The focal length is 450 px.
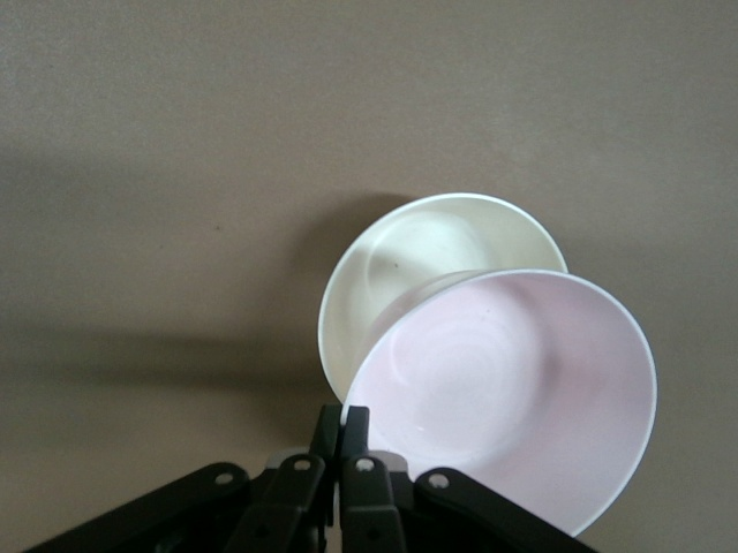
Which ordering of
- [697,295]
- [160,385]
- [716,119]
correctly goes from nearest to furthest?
[160,385] → [716,119] → [697,295]

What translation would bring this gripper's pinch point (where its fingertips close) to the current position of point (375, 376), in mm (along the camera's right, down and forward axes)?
(11, -24, 16)

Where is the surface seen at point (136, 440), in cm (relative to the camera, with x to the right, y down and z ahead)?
(-12.0, 8.1, 22.5)

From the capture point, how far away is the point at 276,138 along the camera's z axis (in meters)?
0.202

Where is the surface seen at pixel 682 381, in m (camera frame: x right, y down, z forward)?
(0.200, 0.065, 0.287)

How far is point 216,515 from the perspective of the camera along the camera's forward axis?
0.343 ft

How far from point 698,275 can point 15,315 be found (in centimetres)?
36.5

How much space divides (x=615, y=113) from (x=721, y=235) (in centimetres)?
10.7

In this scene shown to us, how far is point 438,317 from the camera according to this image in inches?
7.07

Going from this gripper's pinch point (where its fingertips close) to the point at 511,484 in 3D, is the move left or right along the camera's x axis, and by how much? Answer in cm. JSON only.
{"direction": "right", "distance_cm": 6.7}

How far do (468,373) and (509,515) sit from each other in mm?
89

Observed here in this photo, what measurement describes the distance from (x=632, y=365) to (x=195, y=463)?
21.2 centimetres

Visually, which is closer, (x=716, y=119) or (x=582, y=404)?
(x=582, y=404)

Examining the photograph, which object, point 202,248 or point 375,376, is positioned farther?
point 202,248

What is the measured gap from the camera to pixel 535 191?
23.3 cm

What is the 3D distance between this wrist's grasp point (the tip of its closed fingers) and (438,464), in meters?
0.049

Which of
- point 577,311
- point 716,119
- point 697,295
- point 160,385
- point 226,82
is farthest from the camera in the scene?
point 697,295

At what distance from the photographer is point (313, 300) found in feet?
0.737

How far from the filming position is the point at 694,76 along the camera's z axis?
0.770 feet

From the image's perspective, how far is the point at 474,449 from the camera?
0.191 meters

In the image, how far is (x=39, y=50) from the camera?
6.94 inches

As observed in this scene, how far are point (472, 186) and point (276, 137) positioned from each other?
0.323ft

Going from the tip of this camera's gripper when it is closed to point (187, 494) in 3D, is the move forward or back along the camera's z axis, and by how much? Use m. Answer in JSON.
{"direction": "back", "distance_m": 0.058}

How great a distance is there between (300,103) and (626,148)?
0.173m

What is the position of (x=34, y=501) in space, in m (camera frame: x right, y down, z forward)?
(-0.169, 0.110, 0.222)

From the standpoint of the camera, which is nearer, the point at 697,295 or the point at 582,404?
the point at 582,404

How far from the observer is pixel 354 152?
211 mm
